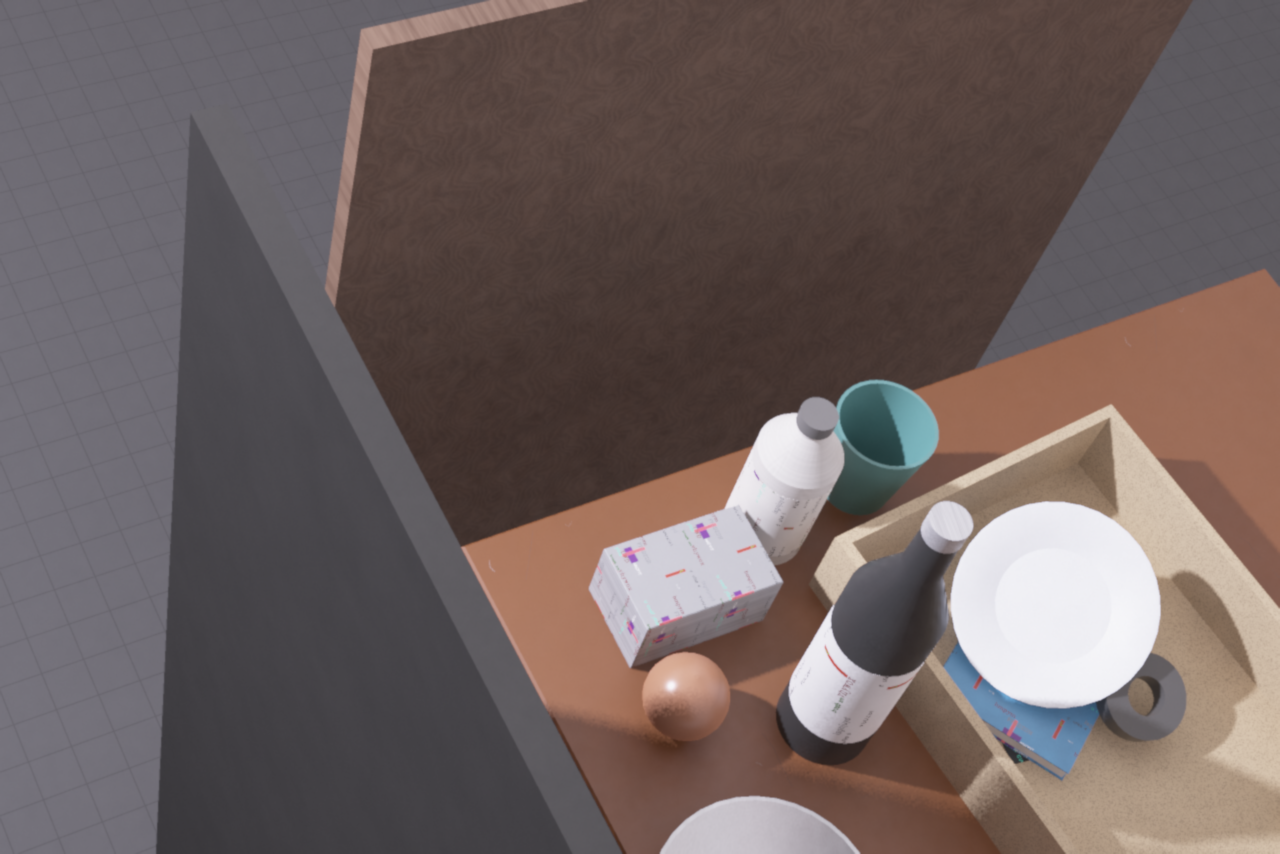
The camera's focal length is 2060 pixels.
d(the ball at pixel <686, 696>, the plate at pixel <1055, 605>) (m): 0.33
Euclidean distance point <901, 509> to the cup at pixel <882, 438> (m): 0.10
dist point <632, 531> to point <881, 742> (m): 0.26
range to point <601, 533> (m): 1.65
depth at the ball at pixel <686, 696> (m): 1.51
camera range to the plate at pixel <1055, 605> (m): 1.64
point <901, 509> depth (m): 1.63
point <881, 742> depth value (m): 1.60
